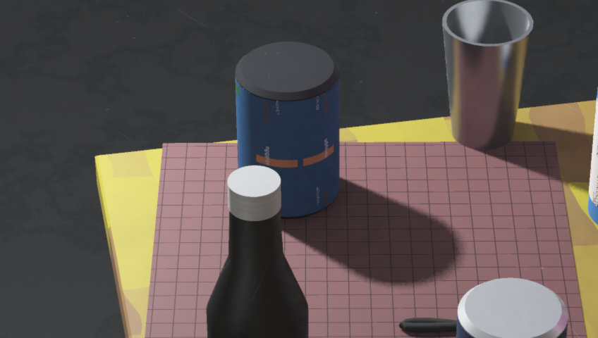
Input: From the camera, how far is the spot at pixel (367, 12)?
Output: Approx. 10.5 ft
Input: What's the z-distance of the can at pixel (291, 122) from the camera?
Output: Approx. 5.1 ft
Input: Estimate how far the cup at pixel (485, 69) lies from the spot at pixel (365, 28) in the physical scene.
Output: Approx. 5.1 ft
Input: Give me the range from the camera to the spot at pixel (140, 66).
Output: Approx. 10.2 ft
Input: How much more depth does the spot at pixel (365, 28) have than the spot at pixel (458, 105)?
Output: Approx. 5.0 ft
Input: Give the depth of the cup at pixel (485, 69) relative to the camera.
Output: Approx. 5.3 ft
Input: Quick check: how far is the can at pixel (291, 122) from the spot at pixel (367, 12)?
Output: Approx. 5.5 ft
